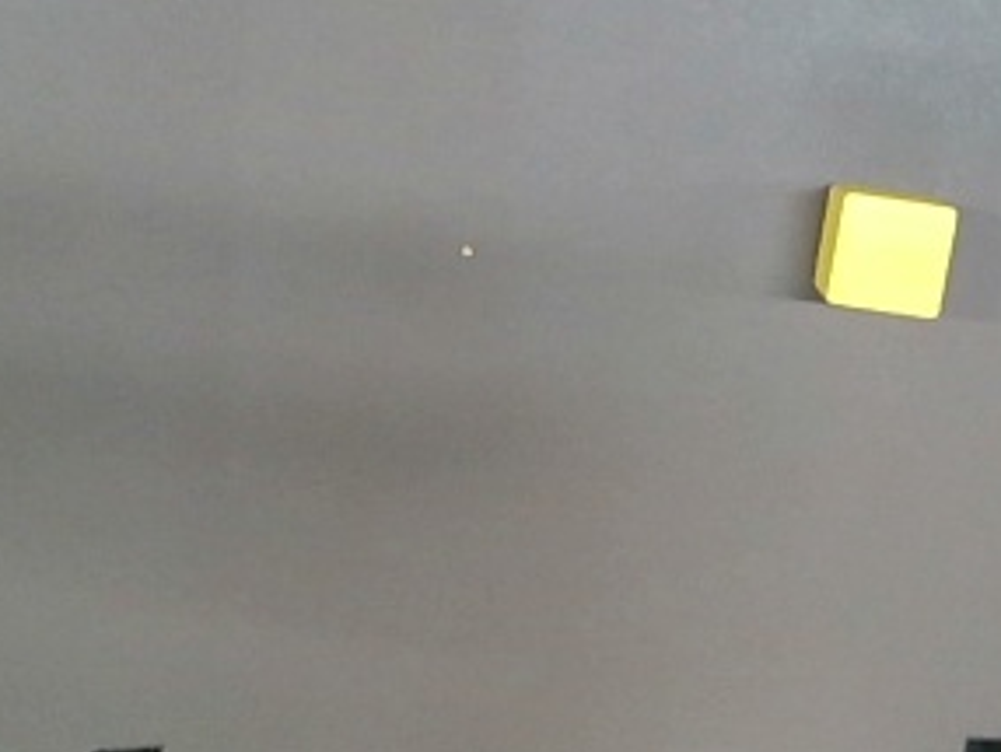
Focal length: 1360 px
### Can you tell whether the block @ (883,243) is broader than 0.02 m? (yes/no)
yes

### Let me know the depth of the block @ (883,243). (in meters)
0.585 m

